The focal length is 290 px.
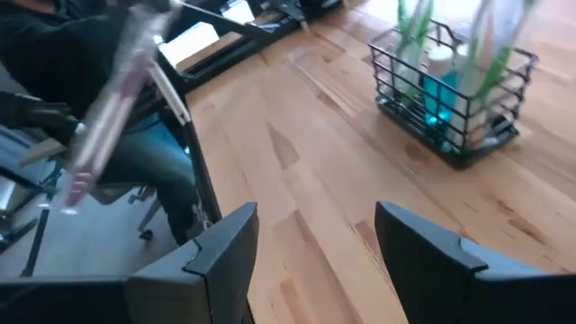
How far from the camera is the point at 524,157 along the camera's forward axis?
0.985 ft

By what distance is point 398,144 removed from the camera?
365 millimetres

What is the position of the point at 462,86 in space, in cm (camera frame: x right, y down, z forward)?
(15.2, -6.8, 26.2)

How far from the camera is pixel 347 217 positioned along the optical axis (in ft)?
1.07

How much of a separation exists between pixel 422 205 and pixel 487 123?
0.341ft

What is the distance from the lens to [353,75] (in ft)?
1.57

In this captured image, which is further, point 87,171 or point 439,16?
point 439,16

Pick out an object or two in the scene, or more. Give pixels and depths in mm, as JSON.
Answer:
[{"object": "station", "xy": [454, 90], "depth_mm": 258}]

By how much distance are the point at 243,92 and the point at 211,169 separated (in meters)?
0.18

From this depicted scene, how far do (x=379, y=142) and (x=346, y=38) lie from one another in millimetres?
276

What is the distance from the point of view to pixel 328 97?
46.6cm

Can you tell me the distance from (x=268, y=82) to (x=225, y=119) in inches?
4.30

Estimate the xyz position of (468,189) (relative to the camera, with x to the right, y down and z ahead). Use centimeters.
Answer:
(18.0, 2.8, 29.9)

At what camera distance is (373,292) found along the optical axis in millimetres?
270

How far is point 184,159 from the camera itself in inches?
43.88

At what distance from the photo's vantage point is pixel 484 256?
0.211 feet

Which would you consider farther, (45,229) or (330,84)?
(45,229)

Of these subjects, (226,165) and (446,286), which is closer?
(446,286)
